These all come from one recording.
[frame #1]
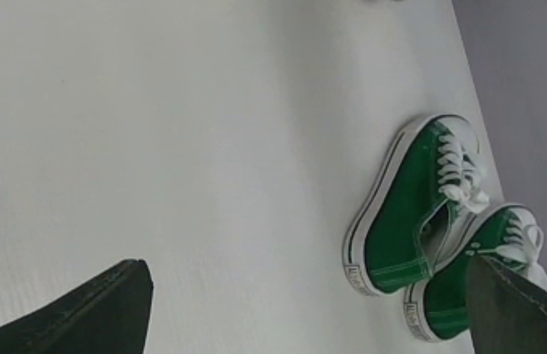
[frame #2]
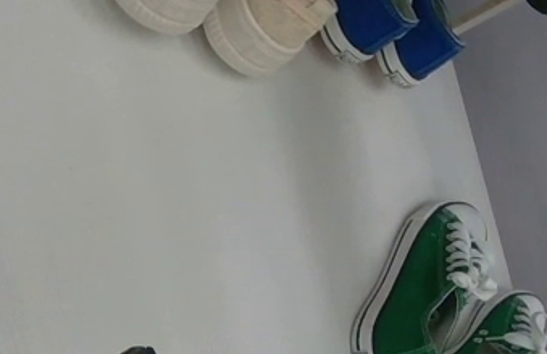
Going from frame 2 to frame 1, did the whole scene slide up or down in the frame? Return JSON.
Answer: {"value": "up"}
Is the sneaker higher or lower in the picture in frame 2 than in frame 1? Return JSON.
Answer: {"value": "lower"}
